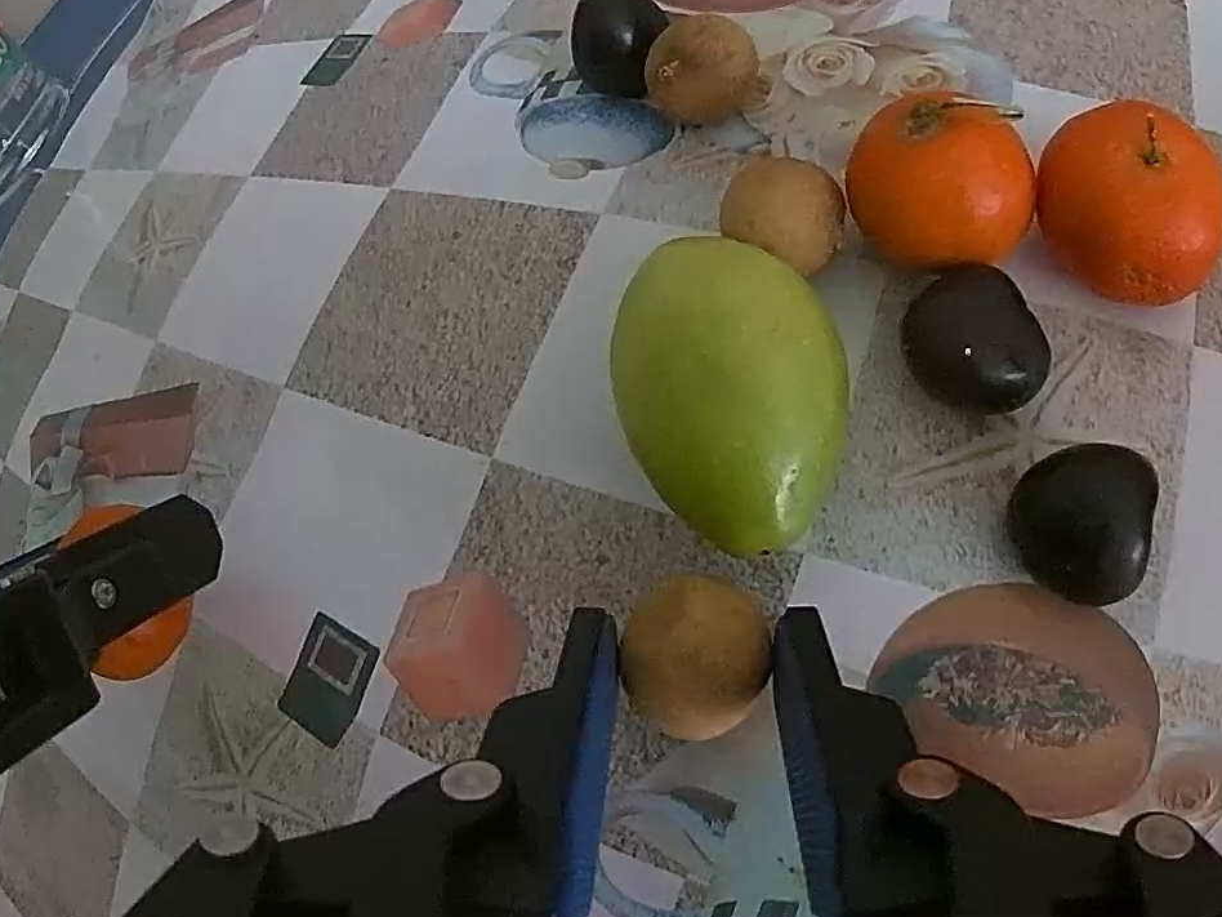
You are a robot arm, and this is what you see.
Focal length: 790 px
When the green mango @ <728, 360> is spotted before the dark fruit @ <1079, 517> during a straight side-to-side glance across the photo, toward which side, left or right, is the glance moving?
right

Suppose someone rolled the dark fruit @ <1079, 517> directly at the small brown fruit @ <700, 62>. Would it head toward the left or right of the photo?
left

